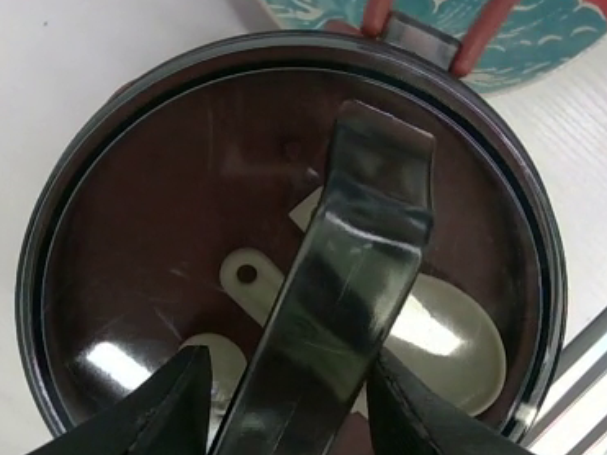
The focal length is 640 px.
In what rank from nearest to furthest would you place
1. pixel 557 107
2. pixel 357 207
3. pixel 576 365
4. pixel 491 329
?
pixel 357 207 < pixel 491 329 < pixel 557 107 < pixel 576 365

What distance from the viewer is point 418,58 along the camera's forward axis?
0.501 ft

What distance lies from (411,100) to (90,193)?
8.0 centimetres

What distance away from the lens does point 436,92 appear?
0.502 ft

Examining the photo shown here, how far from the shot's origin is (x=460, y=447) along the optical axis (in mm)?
86

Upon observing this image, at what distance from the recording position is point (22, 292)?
0.153 m

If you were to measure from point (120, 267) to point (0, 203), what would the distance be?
0.647ft

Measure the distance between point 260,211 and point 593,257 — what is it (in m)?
0.252

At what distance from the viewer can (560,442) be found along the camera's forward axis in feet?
1.230

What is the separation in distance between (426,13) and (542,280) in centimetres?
18.7

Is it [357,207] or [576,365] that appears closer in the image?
[357,207]

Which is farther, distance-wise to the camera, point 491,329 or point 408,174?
point 491,329

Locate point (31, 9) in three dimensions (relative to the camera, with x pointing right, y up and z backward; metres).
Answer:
(-0.131, 0.105, -0.310)

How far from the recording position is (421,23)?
0.157 meters

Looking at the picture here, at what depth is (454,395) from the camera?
175 mm

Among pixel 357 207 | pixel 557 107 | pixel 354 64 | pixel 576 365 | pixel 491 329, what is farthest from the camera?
pixel 576 365

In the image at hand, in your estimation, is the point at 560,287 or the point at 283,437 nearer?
the point at 283,437

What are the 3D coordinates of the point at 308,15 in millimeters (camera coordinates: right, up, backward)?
(2, 96, -300)

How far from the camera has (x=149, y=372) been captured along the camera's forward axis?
17.4cm

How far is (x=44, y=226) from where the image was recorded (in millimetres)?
152

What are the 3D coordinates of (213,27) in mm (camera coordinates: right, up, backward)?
(-44, 97, -318)

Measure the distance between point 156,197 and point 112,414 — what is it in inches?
2.86
